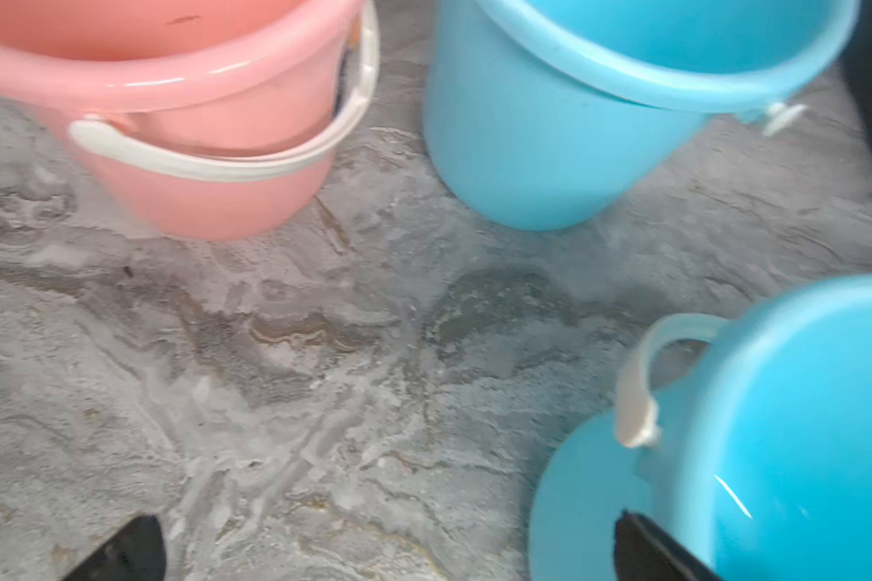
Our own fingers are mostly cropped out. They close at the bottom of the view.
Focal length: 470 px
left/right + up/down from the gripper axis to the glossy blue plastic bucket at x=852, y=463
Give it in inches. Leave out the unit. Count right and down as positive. 8, 3
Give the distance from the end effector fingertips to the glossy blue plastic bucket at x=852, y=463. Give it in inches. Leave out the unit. 9
